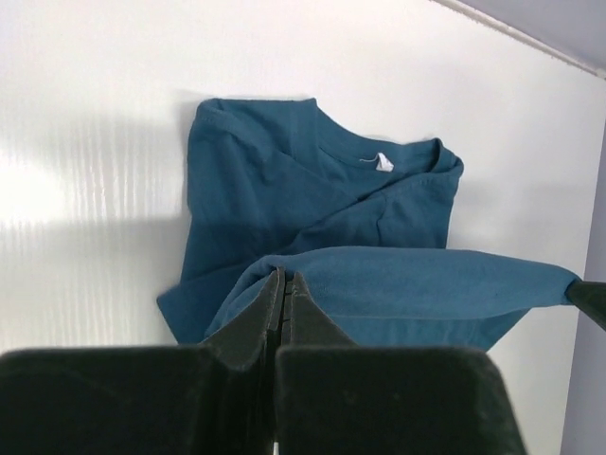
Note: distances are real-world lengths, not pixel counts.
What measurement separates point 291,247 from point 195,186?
90 millimetres

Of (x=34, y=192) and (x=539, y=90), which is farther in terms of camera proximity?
(x=539, y=90)

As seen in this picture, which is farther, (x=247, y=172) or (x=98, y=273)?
(x=247, y=172)

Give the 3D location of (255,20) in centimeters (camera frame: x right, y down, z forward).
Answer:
(-3.7, -15.5, 26.9)

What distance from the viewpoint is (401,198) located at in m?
0.356

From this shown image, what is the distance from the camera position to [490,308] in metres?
0.255

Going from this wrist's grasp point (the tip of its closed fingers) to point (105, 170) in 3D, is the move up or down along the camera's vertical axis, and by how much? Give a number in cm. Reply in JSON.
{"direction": "up", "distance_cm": 5.8}

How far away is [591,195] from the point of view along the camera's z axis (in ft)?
1.877

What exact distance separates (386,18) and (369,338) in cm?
28.4

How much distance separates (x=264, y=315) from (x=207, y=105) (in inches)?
7.74

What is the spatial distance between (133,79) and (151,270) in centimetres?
12.6

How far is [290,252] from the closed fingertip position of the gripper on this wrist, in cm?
15.2

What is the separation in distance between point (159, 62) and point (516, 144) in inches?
16.32

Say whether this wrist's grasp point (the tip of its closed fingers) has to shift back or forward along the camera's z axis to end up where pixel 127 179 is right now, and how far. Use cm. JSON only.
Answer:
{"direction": "forward", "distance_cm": 9.0}

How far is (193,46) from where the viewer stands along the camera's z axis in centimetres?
25.0

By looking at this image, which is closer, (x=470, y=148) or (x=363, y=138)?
(x=363, y=138)

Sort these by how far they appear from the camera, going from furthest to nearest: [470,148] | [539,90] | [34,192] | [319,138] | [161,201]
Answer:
[539,90], [470,148], [319,138], [161,201], [34,192]

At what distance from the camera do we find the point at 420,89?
0.361 metres

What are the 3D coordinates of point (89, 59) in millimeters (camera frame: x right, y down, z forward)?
(-130, -104, 221)

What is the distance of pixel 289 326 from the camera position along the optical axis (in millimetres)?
89

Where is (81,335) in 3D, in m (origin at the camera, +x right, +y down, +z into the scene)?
(-0.144, 0.066, 0.237)

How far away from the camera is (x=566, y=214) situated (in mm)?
540

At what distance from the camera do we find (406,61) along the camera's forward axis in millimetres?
347

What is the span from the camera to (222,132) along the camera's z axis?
258 mm

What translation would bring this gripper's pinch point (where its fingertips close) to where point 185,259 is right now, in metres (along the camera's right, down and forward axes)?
(-0.079, 0.001, 0.114)

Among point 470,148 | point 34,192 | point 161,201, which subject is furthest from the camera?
point 470,148

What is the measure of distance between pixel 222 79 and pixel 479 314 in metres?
0.245
